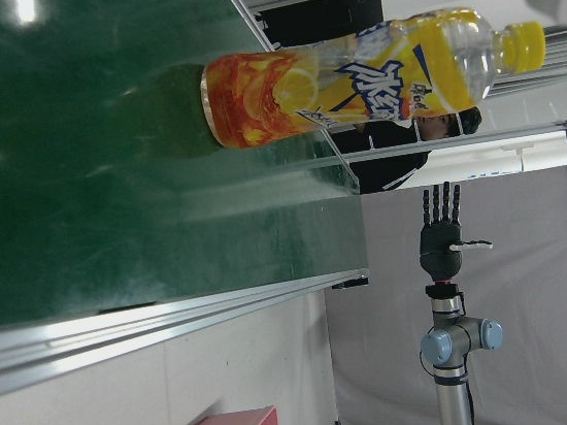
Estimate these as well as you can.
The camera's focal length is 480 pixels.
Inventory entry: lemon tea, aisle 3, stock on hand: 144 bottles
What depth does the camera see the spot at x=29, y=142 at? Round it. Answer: 16 centimeters
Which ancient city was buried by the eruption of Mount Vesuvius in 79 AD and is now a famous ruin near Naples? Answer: Pompeii was buried by that eruption.
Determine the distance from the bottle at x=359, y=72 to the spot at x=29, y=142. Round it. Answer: 20 centimeters
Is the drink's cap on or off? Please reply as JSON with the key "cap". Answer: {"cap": "on"}
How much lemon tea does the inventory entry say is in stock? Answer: The entry lists 144 bottles in stock.
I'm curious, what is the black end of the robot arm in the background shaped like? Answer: It is shaped like a human hand with spread fingers and a thumb.
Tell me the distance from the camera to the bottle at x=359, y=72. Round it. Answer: 30 centimeters
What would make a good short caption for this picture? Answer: Bottled drink on a green tabletop
